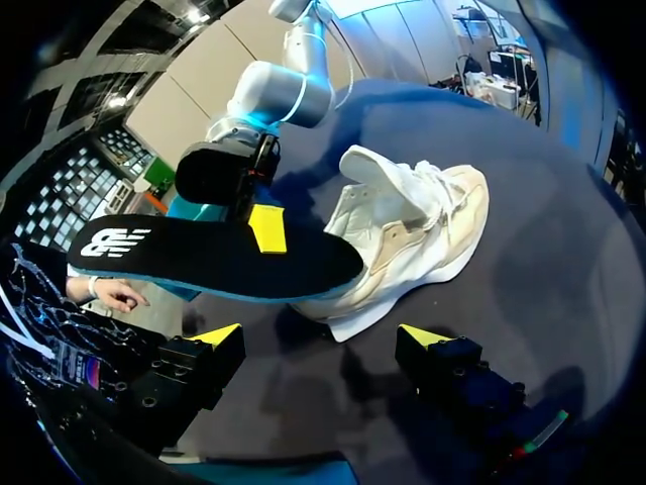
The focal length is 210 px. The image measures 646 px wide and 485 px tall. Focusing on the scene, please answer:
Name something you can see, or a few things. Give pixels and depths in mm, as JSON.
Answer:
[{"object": "insole", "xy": [212, 262], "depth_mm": 124}]

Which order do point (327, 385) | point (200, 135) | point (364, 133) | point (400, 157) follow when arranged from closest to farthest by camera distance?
point (327, 385)
point (400, 157)
point (364, 133)
point (200, 135)

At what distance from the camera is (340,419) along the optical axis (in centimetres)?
19.0

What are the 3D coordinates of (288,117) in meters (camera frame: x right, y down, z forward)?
(-0.050, -0.198, 0.279)

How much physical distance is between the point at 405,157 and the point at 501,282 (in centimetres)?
28.4

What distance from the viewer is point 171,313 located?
2090mm

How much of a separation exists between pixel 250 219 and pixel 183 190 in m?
0.103

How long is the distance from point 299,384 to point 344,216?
8.67 inches

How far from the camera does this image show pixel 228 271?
126 mm

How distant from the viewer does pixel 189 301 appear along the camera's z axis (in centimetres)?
47.2

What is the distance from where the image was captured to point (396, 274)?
0.592 feet

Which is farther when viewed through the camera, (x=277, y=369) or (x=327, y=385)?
(x=277, y=369)

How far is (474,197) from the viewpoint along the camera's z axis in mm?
186

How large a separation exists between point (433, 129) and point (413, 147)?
7.9cm

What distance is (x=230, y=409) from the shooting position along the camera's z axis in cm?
25.7

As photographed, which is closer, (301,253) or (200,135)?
(301,253)

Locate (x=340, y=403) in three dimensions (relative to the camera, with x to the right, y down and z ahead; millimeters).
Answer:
(23, 184, 202)

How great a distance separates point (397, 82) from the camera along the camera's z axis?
1.942 feet
